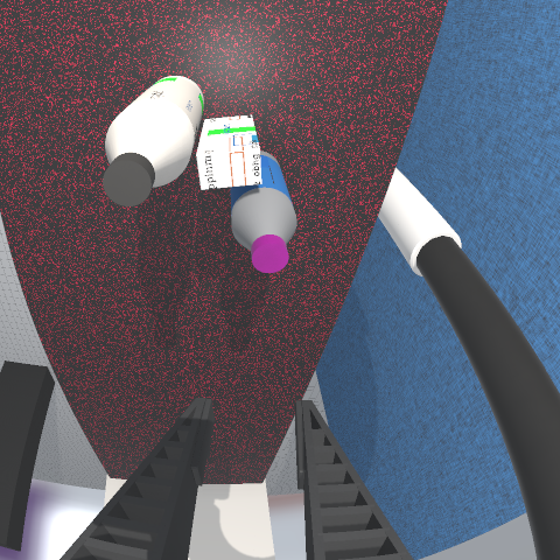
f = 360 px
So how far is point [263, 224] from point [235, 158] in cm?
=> 6.0 cm.
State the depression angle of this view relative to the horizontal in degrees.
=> 49 degrees.
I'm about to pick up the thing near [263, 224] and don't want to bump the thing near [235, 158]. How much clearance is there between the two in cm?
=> 1.1 cm.
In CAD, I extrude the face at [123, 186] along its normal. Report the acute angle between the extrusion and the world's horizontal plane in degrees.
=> 90 degrees.
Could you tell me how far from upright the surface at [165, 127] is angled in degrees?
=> 25 degrees.
